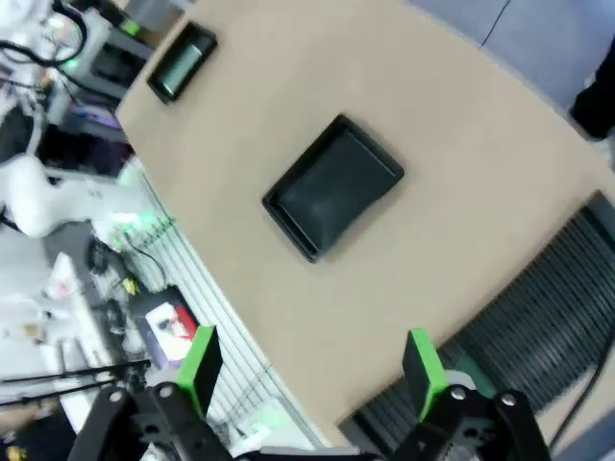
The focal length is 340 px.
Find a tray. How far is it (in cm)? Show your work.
Position in the image: (344, 172)
Edges: (299, 157), (357, 215)
Size in the image = sqrt((357 - 299)^2 + (215 - 157)^2) = 82 px
True size: about 12.4 cm
Distance from the camera = focal length * true size / size in the image = 340 * 12.4 / 82 = 51.4 cm
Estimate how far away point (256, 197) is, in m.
0.586
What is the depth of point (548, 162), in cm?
38.1
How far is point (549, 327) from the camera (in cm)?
35.7
